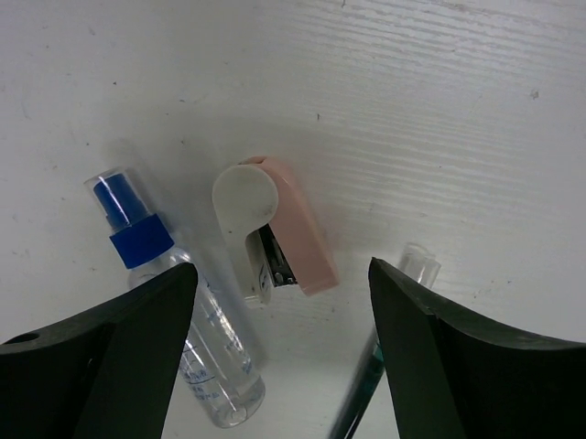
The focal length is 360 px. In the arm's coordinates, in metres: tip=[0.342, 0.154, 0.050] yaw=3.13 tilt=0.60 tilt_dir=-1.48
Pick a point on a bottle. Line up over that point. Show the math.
Bottle: pixel (216, 368)
Where the gripper would land: (283, 264)
Offset right in the image ≈ -0.031 m
Offset up in the image ≈ -0.049 m
Image right, in the arm's axes = (cos(yaw), sin(yaw)) = (cos(3.13), sin(3.13)) = (-1.000, 0.012)
Image up, in the arm's axes = (-sin(yaw), cos(yaw)) = (-0.012, -1.000)
Move = offset right × image right + offset up × image up = -0.031 × (-1.000, 0.012) + (-0.049) × (-0.012, -1.000) = (0.032, 0.049) m
Goal = tip + move = (0.342, 0.154) + (0.032, 0.049) = (0.374, 0.203) m
Distance to move = √(0.032² + 0.049²) = 0.059 m
Lined up before the move (within 0.02 m)? 0.059 ≥ 0.02, so no
